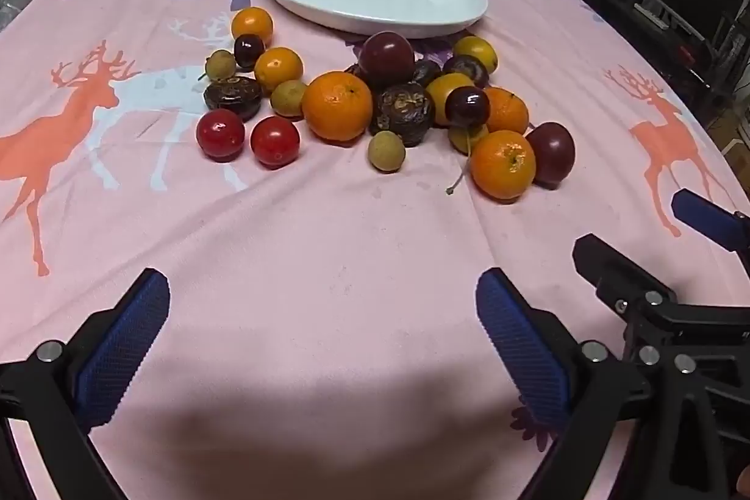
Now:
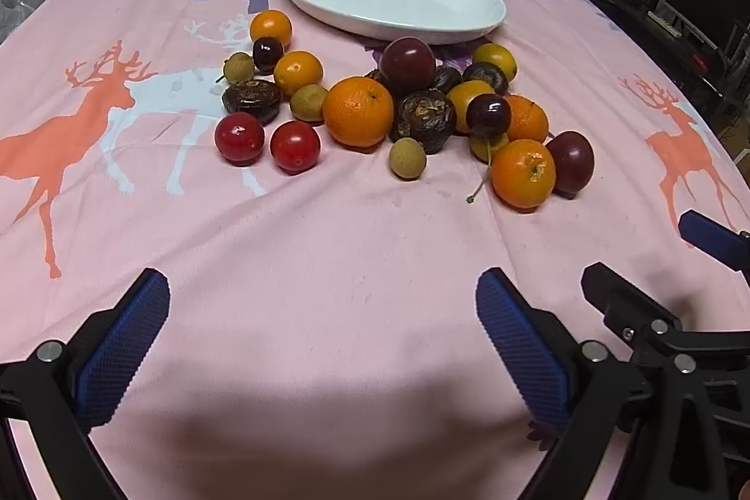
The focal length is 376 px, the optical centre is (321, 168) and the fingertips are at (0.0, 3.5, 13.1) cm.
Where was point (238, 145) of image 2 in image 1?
[219, 141]
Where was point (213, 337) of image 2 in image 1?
[200, 331]
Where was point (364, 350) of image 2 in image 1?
[352, 343]
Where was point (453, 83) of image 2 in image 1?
[432, 76]
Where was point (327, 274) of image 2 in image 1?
[308, 266]
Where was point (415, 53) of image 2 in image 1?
[394, 47]
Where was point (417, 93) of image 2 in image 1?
[396, 87]
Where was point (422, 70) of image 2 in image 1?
[401, 64]
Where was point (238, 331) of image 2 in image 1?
[223, 324]
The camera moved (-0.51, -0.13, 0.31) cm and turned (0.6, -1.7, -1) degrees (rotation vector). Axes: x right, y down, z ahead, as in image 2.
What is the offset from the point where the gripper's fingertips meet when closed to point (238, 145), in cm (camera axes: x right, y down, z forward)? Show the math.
Same point in image 1: (219, 141)
Lens distortion: small
Corrected for the turn = (219, 141) rotated by (-0.6, 1.7, 1) degrees = (231, 143)
Parallax in x = 231 - 238 = -7 px, too small to triangulate
Estimated depth: about 21.9 cm
Right of the camera = (x - centre x) * depth / focal length = (238 - 321) * 21.9 / 376 = -4.8 cm
Down from the camera = (y - centre y) * depth / focal length = (145 - 168) * 21.9 / 376 = -1.3 cm
From the fingertips = (right, down, depth) - fingertips = (-4.8, -1.3, 21.9) - (0.0, 3.5, 13.1) = (-4.8, -4.8, 8.8) cm
Between the fingers? no
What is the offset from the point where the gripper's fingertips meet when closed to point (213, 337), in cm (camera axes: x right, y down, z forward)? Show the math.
Same point in image 1: (200, 331)
Lens distortion: too large to triangulate
Estimated depth: about 15.5 cm
Right of the camera: about -5.0 cm
Down from the camera: about 7.8 cm
From the fingertips = (right, down, depth) - fingertips = (-5.0, 7.8, 15.5) - (0.0, 3.5, 13.1) = (-5.0, 4.3, 2.4) cm
Between the fingers? no
